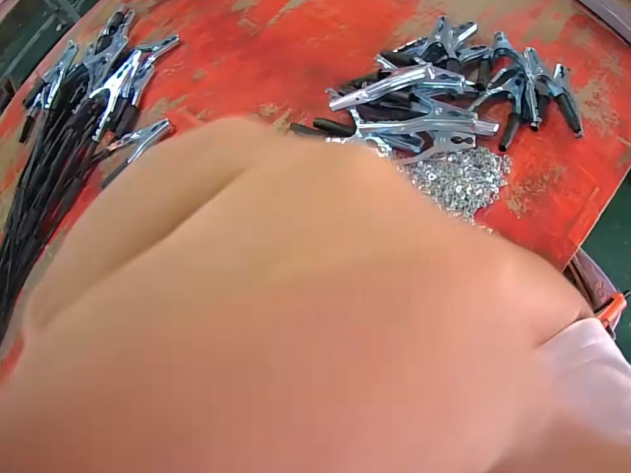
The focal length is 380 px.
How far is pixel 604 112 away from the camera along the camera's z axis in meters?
0.461

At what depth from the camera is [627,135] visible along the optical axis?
44.6 centimetres

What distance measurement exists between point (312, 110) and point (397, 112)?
0.137 meters

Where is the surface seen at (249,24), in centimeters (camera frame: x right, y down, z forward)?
(-13.7, -37.7, 60.3)

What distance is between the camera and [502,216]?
1.455 feet

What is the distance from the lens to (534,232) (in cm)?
43.8

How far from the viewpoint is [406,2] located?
0.568 metres

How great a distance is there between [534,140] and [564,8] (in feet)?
1.189

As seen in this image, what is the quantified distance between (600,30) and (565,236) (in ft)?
1.549

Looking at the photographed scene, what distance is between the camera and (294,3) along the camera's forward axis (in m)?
0.605

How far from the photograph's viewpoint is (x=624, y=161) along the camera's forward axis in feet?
1.446

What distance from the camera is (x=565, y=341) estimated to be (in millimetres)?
183

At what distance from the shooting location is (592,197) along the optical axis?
17.10 inches

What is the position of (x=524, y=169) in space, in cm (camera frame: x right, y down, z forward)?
(27.8, -9.9, 46.0)

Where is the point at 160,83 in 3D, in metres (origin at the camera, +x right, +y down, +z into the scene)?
(-0.283, -0.268, 0.594)
